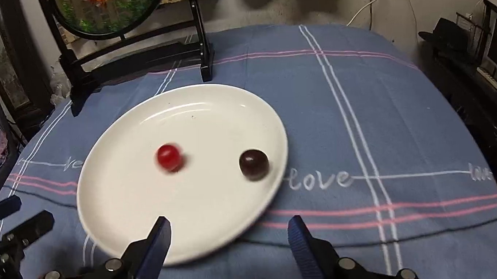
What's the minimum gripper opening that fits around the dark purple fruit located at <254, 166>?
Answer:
about 2.7 cm
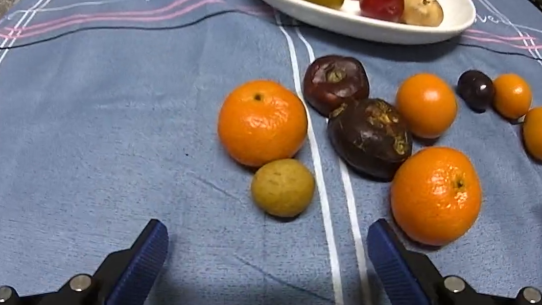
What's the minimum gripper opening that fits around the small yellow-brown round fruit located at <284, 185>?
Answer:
about 2.6 cm
